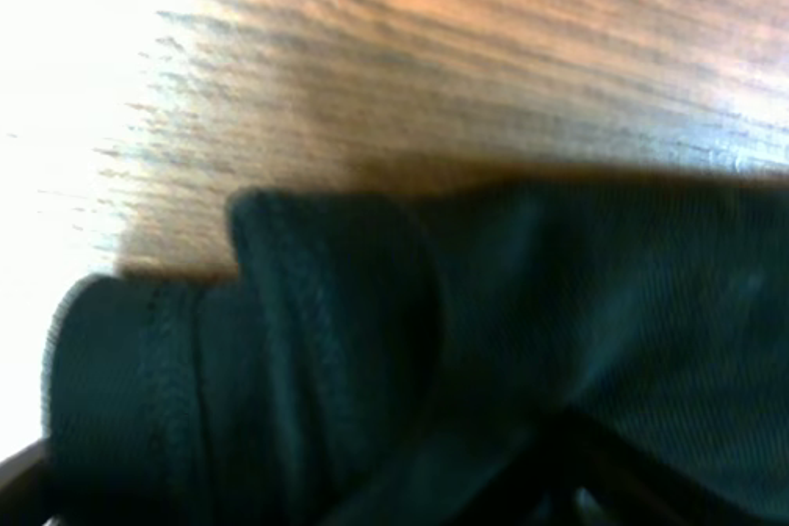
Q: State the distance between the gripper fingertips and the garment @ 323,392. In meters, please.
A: 0.023 m
